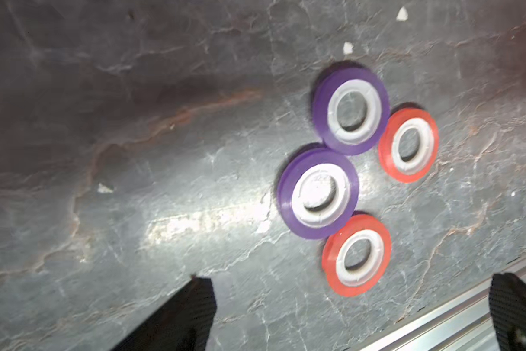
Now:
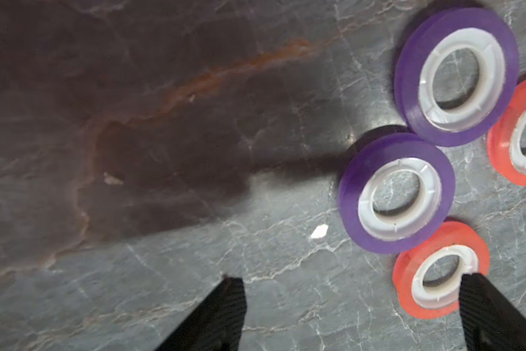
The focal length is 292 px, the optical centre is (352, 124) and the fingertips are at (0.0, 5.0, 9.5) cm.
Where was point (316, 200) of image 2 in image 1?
[260, 201]
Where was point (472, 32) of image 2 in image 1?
[358, 82]
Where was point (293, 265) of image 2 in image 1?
[243, 257]
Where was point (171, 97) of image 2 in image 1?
[158, 126]
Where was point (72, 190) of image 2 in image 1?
[71, 198]
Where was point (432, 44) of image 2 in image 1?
[334, 89]
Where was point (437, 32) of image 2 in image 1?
[336, 81]
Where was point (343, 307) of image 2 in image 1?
[284, 295]
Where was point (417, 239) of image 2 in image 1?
[336, 227]
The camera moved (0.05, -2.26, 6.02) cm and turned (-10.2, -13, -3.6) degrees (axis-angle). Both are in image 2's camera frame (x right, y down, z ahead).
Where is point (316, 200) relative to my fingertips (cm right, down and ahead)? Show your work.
Same point in image 1: (260, 201)
Lens distortion: small
With the camera's turn undone = (260, 201) rotated by (10.2, 13, 3.6) degrees = (328, 142)
Shift in y = 142 - 200 = -58 px
Pixels from centre = 142 - 124 = 18 px
Depth = (focal length * move down - pixels from centre * move ahead) / shift = (292 * (-2.26) - 18 * 6.02) / (-58) = (-659.92 - 108.36) / (-58) = -768.28 / (-58) = 13.2 cm
Right of the camera: about -1.6 cm
Down from the camera: about 3.2 cm
Offset = (right, down, depth) - fingertips = (-1.6, 3.2, 13.2) - (0.0, 5.0, 9.5) = (-1.6, -1.8, 3.7) cm
Is that point where the fingertips would close? no
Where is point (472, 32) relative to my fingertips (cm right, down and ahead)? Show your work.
Same point in image 1: (358, 82)
Lens distortion: small
With the camera's turn undone = (358, 82) rotated by (10.2, 13, 3.6) degrees = (432, 27)
Shift in x = 432 - 472 = -40 px
Pixels from centre = 432 - 352 = 80 px
Depth = (focal length * move right - pixels from centre * move ahead) / shift = (292 * 0.05 - 80 * 6.02) / (-40) = (14.6 - 481.6) / (-40) = -467 / (-40) = 11.7 cm
Right of the camera: about 4.8 cm
Down from the camera: about -3.4 cm
Offset = (right, down, depth) - fingertips = (4.8, -3.4, 11.7) - (0.0, 5.0, 9.5) = (4.8, -8.4, 2.2) cm
Is that point where the fingertips would close? no
